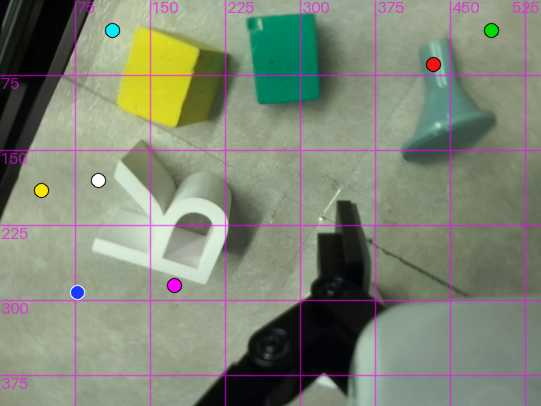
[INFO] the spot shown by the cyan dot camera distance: 21.8 cm
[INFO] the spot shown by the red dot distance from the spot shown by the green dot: 4.7 cm
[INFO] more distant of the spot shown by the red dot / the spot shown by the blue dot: the spot shown by the blue dot
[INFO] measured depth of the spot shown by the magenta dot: 28.2 cm
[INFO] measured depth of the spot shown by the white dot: 25.0 cm
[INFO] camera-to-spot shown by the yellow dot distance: 25.1 cm
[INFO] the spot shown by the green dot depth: 22.3 cm
